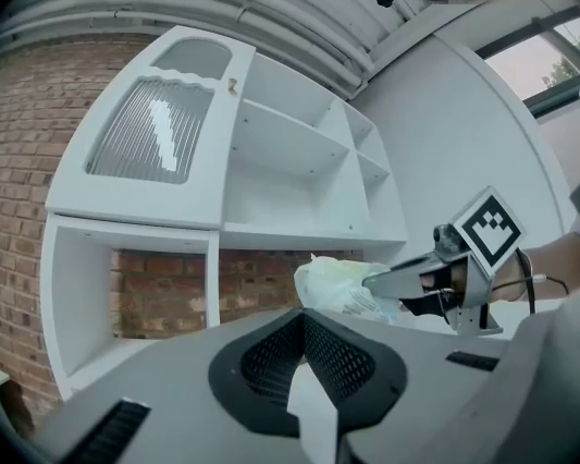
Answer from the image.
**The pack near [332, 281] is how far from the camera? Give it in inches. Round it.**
7 in

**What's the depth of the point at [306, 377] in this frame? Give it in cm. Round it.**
49 cm

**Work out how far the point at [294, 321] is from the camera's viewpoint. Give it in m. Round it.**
0.09 m

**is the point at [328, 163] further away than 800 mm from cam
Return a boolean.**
false

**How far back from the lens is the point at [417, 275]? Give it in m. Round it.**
0.14 m

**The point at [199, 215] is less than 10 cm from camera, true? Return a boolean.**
false

